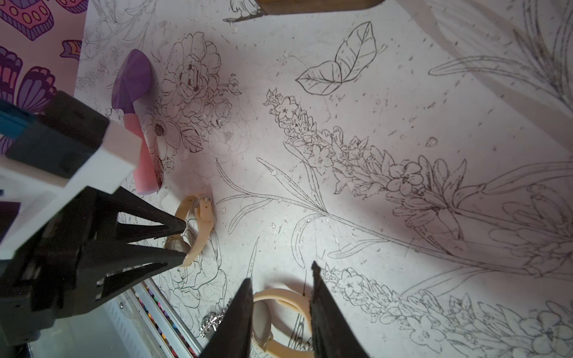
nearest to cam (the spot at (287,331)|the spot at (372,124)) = the spot at (372,124)
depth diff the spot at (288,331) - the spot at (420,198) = 5 cm
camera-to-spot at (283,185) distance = 19 cm
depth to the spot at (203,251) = 24 cm
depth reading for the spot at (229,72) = 22 cm
